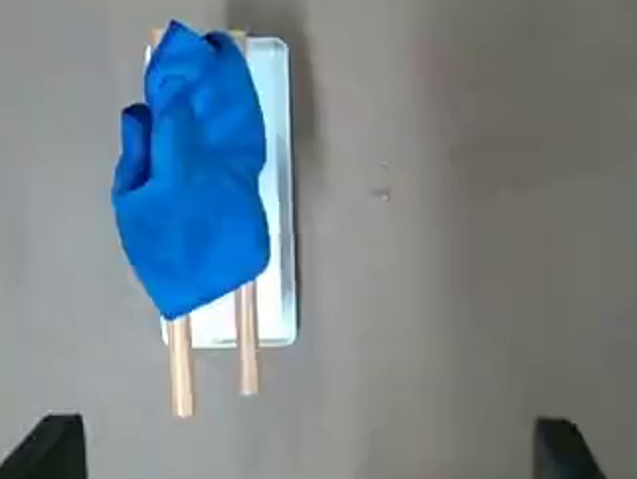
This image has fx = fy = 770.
More than 20 cm between the camera and the blue rag seen at x=196, y=196? Yes or no? It may not be in the frame, in which case answer none. -> yes
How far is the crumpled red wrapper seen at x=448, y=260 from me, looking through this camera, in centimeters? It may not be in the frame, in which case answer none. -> none
Depth reading at the surface at x=521, y=56, in centimeters? -> 57.8 cm
